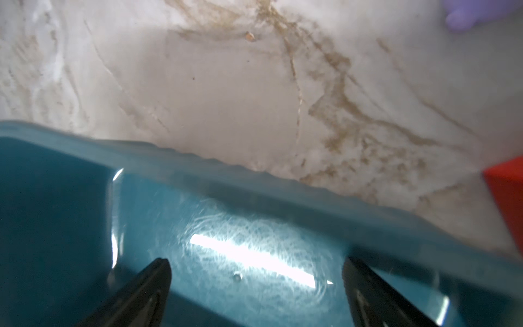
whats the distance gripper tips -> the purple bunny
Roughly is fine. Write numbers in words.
fourteen centimetres
